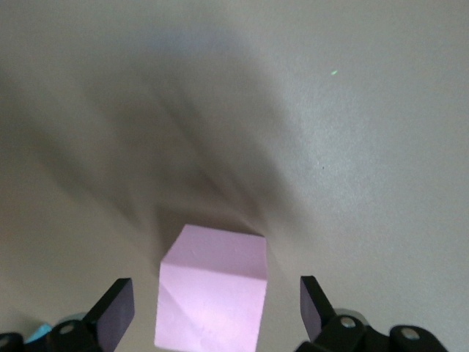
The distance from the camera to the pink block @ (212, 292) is sixteen centimetres.
